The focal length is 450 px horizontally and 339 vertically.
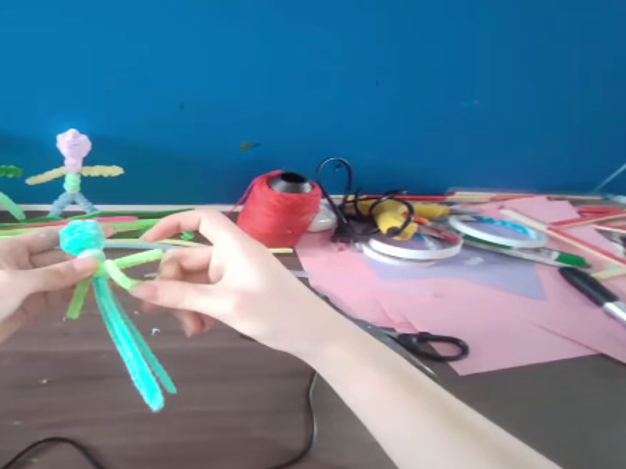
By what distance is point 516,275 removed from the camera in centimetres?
56.4

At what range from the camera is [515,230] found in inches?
24.88

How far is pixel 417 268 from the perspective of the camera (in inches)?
20.75

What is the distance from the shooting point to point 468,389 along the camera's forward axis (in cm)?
43.1

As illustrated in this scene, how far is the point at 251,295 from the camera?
23.1 cm

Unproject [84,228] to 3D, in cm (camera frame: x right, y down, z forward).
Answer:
(-12.6, -0.5, 23.4)

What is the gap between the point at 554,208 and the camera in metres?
0.676

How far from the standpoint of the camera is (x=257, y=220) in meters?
0.466

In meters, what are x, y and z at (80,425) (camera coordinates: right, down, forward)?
(-0.145, 0.168, 0.262)

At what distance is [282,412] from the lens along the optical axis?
335mm

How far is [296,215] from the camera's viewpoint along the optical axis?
0.458m
